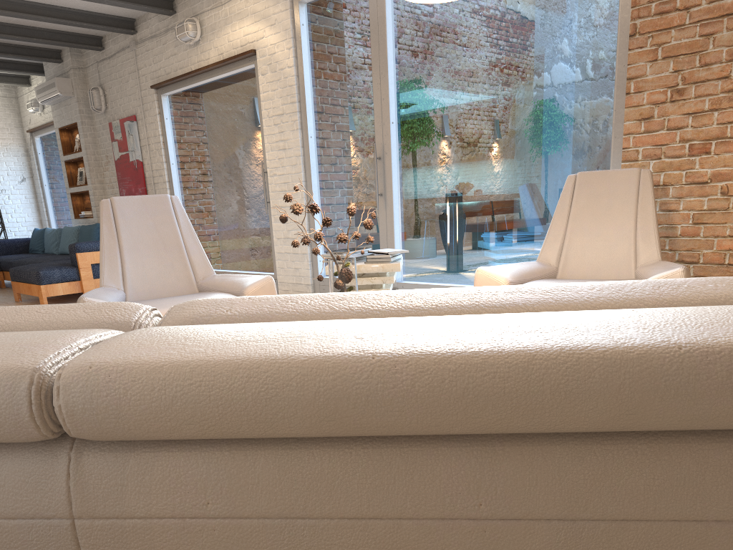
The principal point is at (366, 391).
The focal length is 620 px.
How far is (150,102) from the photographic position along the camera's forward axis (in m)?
7.32

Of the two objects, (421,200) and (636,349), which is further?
(421,200)

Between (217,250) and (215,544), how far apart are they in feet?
22.9

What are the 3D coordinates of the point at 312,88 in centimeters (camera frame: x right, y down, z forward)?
(-48, -269, 555)

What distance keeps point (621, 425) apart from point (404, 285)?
473cm

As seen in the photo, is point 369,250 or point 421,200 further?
point 421,200

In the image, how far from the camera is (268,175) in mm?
6116

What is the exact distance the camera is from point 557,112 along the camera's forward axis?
4047mm

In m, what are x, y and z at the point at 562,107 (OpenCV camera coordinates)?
(1.26, -1.83, 4.02)

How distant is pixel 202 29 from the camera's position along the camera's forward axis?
6.30 metres

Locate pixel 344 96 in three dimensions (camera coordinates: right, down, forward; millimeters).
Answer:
(-186, -2507, 5305)

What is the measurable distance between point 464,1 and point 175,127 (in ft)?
13.6

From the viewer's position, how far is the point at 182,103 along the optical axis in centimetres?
703

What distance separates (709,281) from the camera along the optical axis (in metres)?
0.84

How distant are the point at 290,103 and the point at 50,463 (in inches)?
222

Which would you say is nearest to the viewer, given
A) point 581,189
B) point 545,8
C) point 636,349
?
point 636,349

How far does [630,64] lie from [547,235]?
1.08m

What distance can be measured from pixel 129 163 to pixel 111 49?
1329 mm

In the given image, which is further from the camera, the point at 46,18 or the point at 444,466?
the point at 46,18

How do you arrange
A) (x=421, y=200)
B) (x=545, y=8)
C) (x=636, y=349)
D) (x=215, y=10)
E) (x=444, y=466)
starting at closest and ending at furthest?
1. (x=636, y=349)
2. (x=444, y=466)
3. (x=545, y=8)
4. (x=421, y=200)
5. (x=215, y=10)

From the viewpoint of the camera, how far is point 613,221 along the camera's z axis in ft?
11.4

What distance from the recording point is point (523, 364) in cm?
61

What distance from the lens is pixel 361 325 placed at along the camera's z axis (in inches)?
28.4
